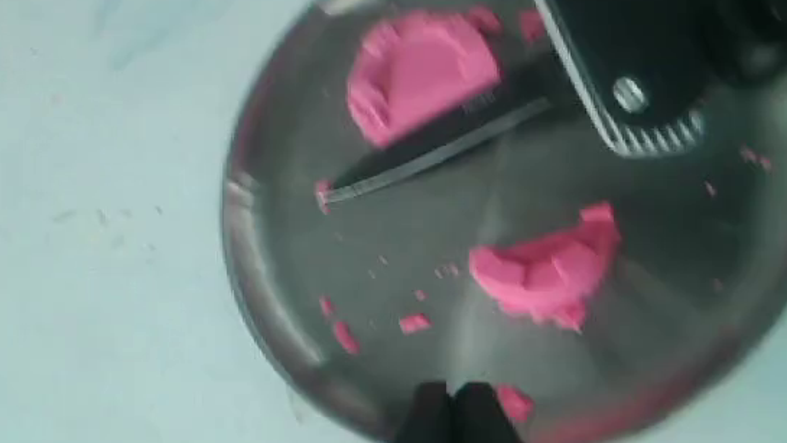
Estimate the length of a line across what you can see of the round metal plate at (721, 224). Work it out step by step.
Actual size ≈ 24.4 cm
Edge pixels: (247, 104), (768, 324)
Size in pixels = √((768 − 247)² + (324 − 104)²) = 566 px
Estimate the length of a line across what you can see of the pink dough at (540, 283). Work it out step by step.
Actual size ≈ 4.9 cm
Edge pixels: (497, 299), (612, 258)
Size in pixels = √((612 − 497)² + (299 − 258)²) = 122 px
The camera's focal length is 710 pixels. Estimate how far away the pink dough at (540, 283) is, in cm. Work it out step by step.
Depth = focal length × actual size / size in pixels = 710 × 4.9 / 122 = 28.5 cm
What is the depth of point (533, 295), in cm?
28.3
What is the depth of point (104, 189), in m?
0.37
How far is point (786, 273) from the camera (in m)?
0.25
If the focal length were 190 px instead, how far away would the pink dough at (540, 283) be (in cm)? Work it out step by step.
Depth = focal length × actual size / size in pixels = 190 × 4.9 / 122 = 7.6 cm
